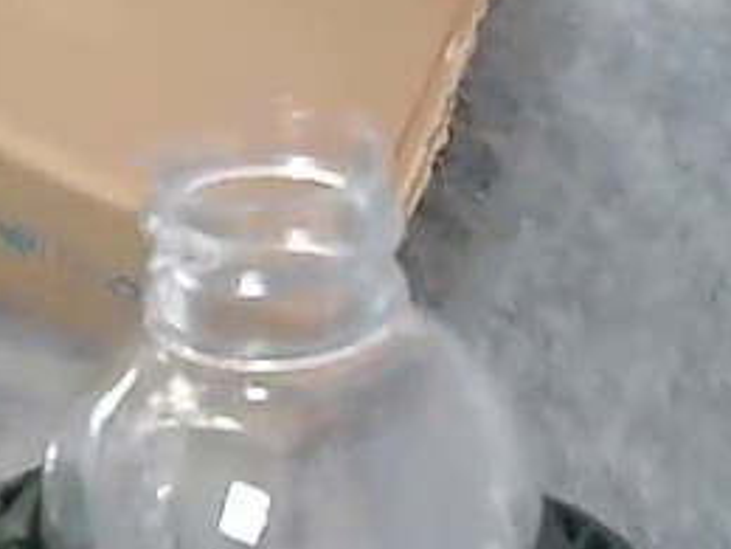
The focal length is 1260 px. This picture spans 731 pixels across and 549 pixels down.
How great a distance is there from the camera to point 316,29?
0.337 metres

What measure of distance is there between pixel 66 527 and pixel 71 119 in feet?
0.659

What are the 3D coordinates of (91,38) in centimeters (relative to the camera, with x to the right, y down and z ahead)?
(-7.0, -6.0, 32.0)

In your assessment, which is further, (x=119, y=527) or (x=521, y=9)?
(x=521, y=9)

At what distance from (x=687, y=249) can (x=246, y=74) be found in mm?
118

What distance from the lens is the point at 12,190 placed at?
241mm

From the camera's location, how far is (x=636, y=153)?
0.326m

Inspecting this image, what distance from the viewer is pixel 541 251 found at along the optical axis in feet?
0.998

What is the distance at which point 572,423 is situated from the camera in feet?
0.927

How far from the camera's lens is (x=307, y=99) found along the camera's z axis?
12.76 inches

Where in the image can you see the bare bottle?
(276, 358)

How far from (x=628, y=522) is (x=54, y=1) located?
0.624ft

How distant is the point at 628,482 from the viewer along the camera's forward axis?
0.278 meters

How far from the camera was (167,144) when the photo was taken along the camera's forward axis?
12.09 inches

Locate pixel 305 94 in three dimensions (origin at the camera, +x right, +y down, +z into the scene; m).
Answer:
(-0.016, -0.046, 0.325)

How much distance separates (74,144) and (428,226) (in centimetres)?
8.7
